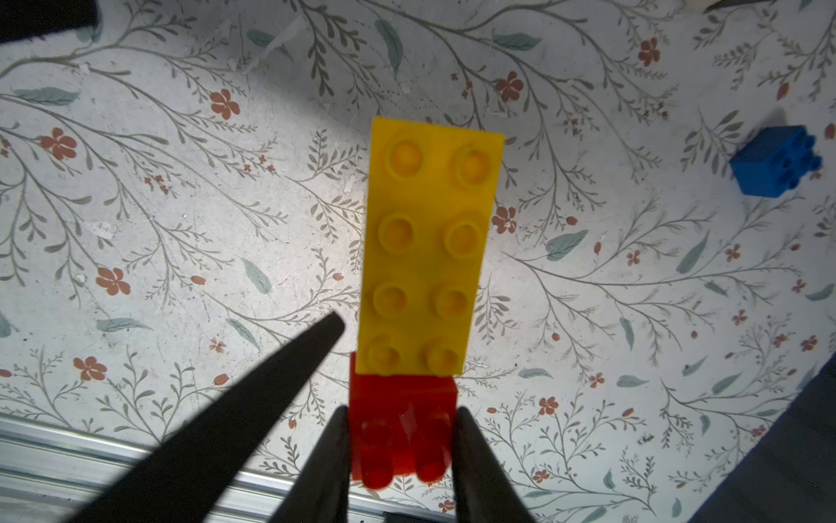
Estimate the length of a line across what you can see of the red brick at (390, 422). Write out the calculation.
Physical size ≈ 3.0 cm
Opposite edges: (349, 420), (452, 425)
Size in the image = √((452 − 349)² + (425 − 420)²) = 103 px
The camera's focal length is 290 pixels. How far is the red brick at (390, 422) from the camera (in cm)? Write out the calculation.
Distance from the camera = focal length × physical size / size in the image = 290 × 3.0 / 103 = 8.4 cm
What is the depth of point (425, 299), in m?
0.080
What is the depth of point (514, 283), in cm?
21.6
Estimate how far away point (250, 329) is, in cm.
20.0
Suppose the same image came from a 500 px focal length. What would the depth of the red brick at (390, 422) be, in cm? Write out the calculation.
Distance from the camera = focal length × physical size / size in the image = 500 × 3.0 / 103 = 14.6 cm
